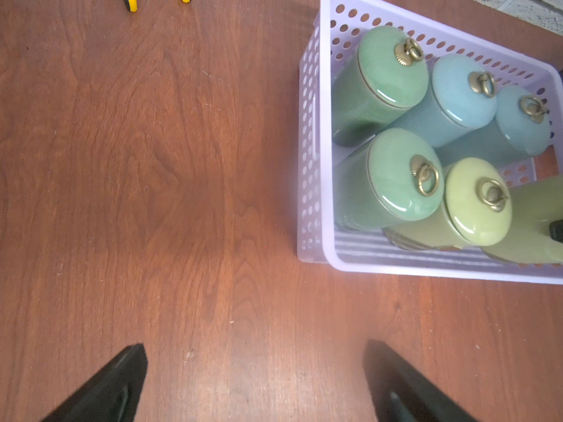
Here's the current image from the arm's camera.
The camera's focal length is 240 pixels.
Align with the basket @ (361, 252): left or right? Answer: right
How far ahead, along the approach direction, is the yellow-green canister @ (469, 220) from the gripper fingers, in mm? Answer: 123
Along the line the hand is pointing, how far ahead of the fingertips does the basket lie, in mm? Answer: 167
